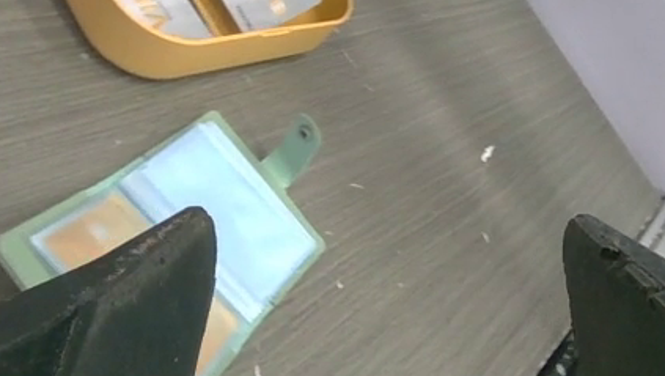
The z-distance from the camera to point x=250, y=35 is 15.1 in.
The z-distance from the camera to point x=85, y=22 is 14.2 in.
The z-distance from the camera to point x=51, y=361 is 3.2 in.
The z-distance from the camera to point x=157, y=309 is 4.6 in.
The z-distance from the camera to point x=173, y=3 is 15.8 in.
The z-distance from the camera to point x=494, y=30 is 27.1 in.
